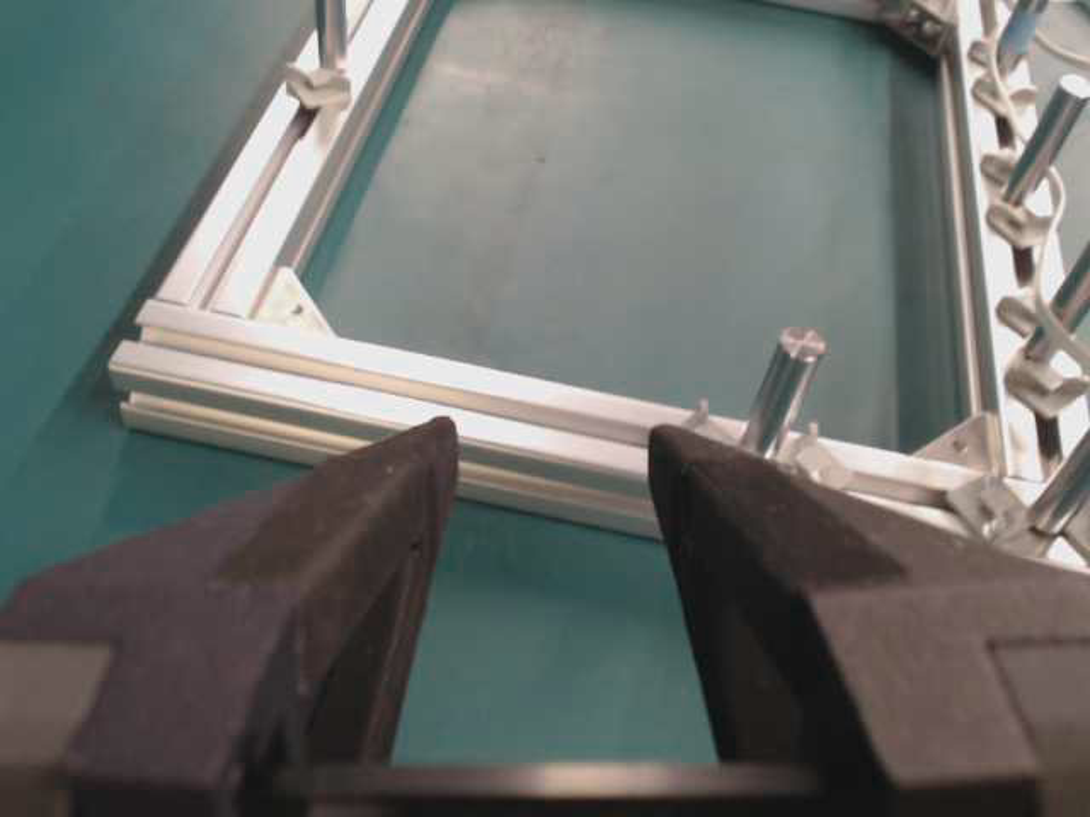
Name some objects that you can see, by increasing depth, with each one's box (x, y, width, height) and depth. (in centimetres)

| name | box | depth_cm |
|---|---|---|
| metal rod | [741, 327, 85, 129] | 28.7 |
| metal rod | [1029, 432, 61, 102] | 30.9 |
| aluminum extrusion frame | [109, 0, 981, 536] | 32.9 |
| metal rod | [1024, 242, 66, 121] | 34.4 |
| white cable | [984, 36, 106, 335] | 35.1 |
| metal rod | [1003, 75, 87, 131] | 37.5 |

